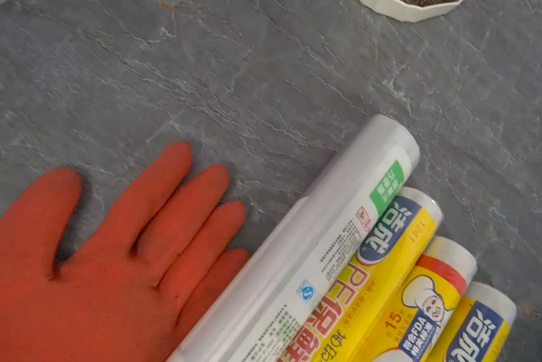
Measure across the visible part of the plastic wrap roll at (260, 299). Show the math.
Actual size ≈ 4.5 cm
Opposite edges: (234, 279), (299, 328)
Size in pixels = √((299 − 234)² + (328 − 279)²) = 81 px
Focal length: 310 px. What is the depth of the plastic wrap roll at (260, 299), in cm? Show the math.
Depth = focal length × actual size ÷ size in pixels = 310 × 4.5 ÷ 81 = 17.2 cm
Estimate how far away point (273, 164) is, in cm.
22.3
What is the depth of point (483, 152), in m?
0.27
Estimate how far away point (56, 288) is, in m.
0.17
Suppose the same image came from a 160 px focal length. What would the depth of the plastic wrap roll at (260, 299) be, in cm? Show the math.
Depth = focal length × actual size ÷ size in pixels = 160 × 4.5 ÷ 81 = 8.9 cm
